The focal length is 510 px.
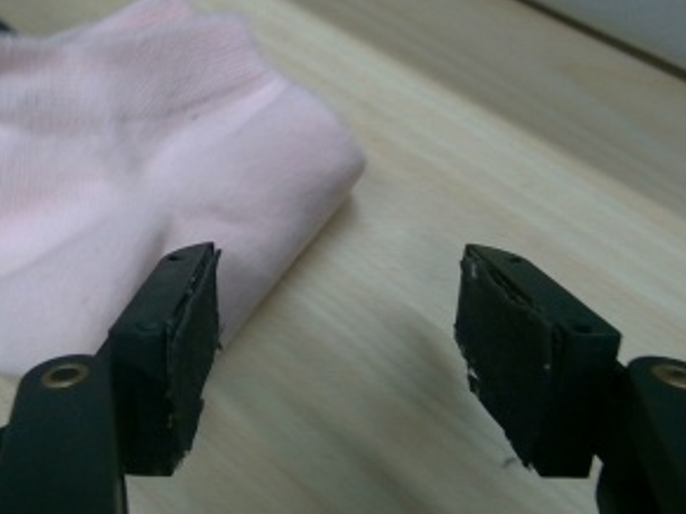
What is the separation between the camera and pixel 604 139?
14.6 cm

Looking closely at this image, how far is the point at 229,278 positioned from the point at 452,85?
0.093m

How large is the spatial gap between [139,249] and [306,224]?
0.032 m

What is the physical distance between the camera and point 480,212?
135mm

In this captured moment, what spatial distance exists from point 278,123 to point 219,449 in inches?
2.73

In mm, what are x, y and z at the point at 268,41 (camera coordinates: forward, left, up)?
(153, 23, 66)

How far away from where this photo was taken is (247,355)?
0.115m

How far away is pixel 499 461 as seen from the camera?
111 mm

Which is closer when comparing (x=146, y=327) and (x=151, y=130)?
(x=146, y=327)

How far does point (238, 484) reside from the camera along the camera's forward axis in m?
0.105

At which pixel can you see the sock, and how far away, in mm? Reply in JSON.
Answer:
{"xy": [90, 217], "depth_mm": 92}

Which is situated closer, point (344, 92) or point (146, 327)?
point (146, 327)

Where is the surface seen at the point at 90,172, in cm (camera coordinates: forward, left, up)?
(9.4, 4.9, 1.6)

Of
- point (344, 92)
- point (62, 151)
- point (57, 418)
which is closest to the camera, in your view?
point (57, 418)

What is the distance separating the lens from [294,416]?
0.111 meters

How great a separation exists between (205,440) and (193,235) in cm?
4.5

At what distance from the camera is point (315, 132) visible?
0.100 meters

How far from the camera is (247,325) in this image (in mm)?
118
